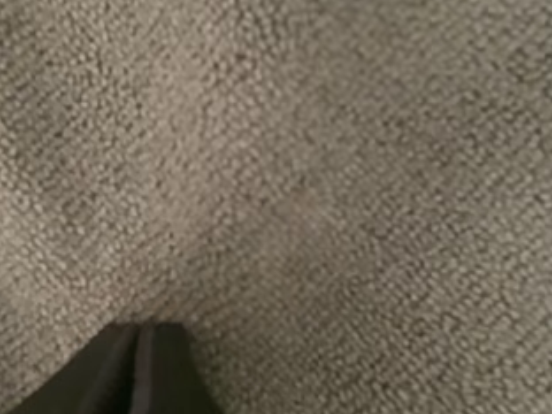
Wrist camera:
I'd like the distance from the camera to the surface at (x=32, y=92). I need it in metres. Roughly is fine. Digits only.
0.15

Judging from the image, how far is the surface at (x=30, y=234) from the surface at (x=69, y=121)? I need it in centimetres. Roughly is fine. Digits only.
3

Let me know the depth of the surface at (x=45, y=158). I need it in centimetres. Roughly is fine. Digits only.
16

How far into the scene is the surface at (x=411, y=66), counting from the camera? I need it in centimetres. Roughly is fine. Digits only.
11

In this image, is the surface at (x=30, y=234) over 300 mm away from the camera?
Nope.

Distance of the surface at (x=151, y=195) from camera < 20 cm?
Yep.

